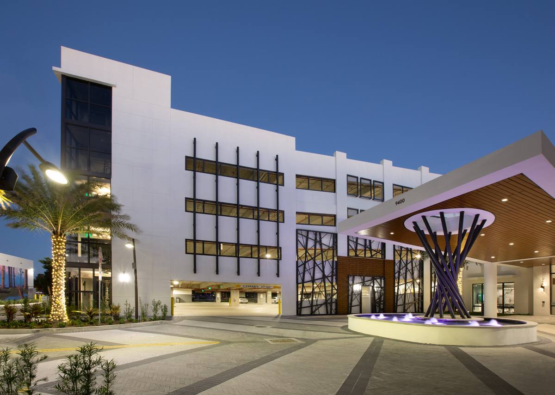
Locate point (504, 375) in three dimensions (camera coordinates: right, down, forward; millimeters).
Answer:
(5581, 4371, 9070)

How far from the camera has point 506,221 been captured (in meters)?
16.9

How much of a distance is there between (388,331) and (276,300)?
148ft

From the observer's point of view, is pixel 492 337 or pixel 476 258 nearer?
pixel 492 337

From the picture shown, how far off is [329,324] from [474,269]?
80.8ft

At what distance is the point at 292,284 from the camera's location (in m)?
30.3

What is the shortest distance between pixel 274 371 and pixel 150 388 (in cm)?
306

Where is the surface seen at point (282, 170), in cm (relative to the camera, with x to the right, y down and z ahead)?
(41, -232, 3142)

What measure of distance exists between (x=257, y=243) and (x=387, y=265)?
43.4ft

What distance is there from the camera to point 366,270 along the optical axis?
109 ft

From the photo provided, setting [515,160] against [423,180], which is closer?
[515,160]

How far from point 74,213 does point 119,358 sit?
10.6 metres

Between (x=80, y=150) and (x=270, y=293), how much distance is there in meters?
42.4

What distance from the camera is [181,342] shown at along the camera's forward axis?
13828 millimetres

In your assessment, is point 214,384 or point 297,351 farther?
point 297,351

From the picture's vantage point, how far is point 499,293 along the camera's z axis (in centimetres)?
3862

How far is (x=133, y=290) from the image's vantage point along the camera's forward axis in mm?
24625

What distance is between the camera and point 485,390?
7.80m

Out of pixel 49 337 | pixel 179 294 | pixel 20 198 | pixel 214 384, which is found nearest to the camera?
pixel 214 384

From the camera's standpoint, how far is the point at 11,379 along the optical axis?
464cm

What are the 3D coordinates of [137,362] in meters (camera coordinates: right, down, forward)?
(-3.81, 4.50, 10.06)

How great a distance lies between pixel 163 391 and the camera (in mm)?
7375

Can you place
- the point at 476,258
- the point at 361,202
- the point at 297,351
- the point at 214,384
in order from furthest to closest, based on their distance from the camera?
the point at 361,202, the point at 476,258, the point at 297,351, the point at 214,384
